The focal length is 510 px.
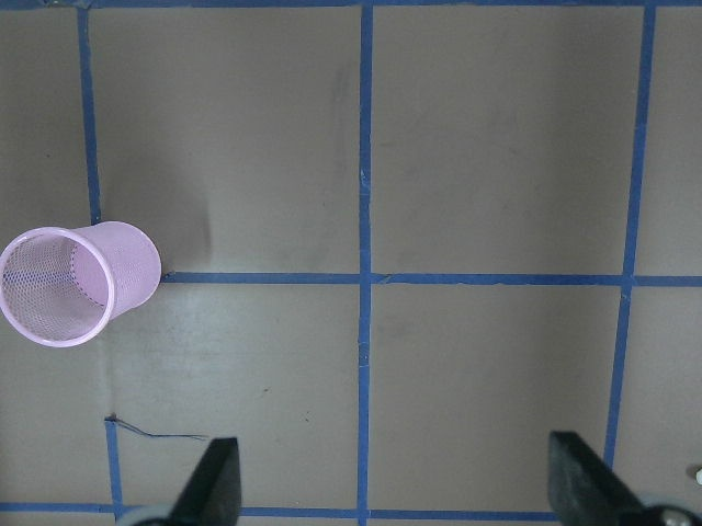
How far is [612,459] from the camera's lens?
0.494m

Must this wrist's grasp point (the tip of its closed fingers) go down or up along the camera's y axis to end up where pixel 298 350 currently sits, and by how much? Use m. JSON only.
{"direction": "down", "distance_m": 0.025}

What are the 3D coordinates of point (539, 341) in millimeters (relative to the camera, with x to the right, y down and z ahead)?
(173, 73, 475)

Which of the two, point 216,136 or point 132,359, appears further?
point 132,359

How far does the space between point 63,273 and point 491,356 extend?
39.6 cm

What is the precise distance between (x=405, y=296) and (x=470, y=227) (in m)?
0.086

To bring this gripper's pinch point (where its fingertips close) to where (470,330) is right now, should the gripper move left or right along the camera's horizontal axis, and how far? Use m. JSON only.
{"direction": "right", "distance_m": 0.097}

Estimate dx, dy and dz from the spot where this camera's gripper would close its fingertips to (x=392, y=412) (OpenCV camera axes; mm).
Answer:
(26, 86, 331)

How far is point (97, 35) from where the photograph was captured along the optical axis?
439 millimetres

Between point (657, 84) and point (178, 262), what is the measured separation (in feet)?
1.476

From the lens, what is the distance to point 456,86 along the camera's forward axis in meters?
0.439

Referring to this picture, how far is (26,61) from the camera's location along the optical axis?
44.4 centimetres

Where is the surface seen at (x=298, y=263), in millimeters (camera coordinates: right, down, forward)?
(-50, 0, 468)

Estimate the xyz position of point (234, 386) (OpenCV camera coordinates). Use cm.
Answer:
(-11.4, 11.8, 49.0)

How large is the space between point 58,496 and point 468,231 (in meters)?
0.486

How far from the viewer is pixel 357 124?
446 millimetres

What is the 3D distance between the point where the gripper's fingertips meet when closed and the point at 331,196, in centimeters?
32.1

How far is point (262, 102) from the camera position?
0.445 m

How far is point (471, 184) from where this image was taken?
452mm

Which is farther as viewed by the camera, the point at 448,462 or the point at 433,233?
the point at 448,462

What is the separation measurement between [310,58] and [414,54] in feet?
0.289

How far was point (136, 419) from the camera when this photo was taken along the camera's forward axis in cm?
49.8

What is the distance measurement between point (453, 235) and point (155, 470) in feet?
1.223

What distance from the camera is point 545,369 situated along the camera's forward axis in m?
0.480

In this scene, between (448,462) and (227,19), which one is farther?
(448,462)
